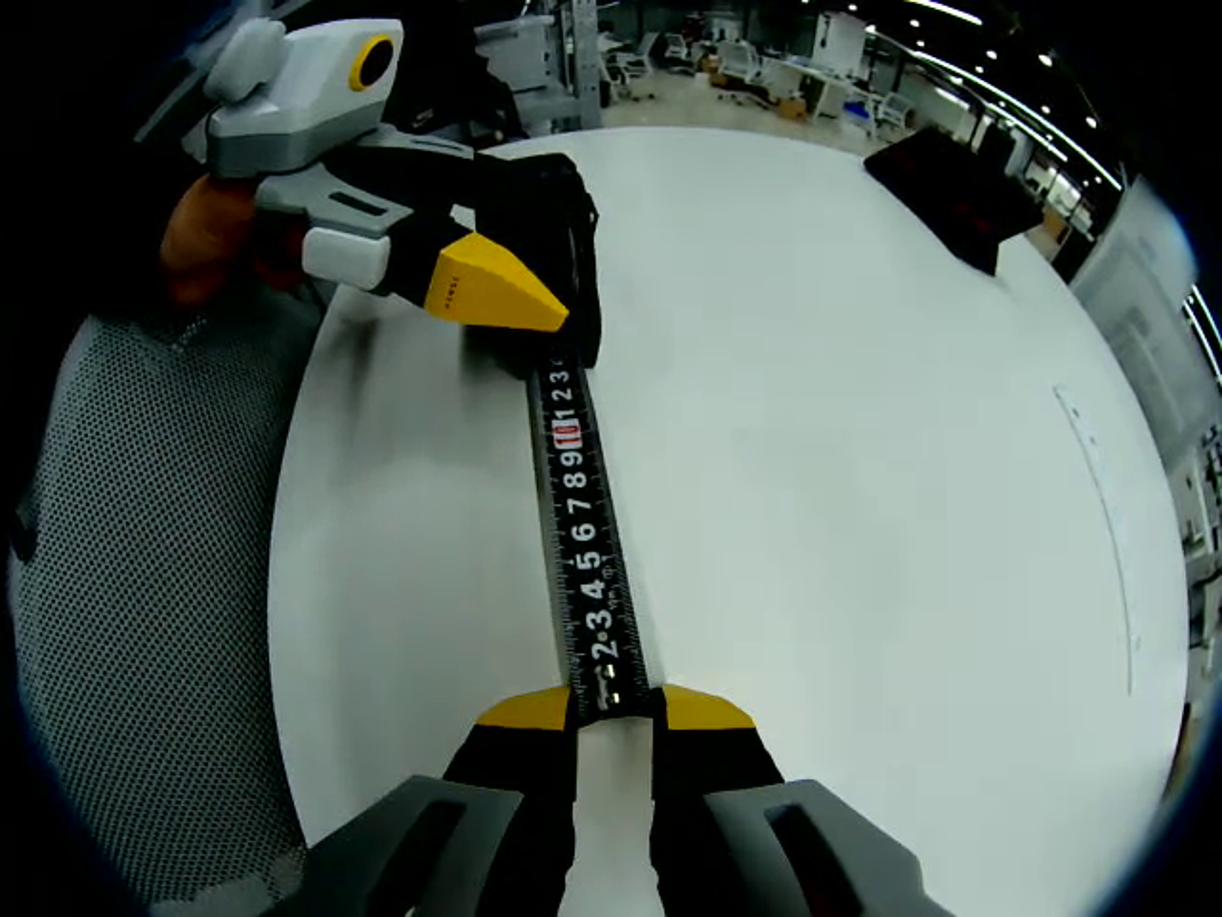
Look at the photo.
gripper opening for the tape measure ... 23 mm
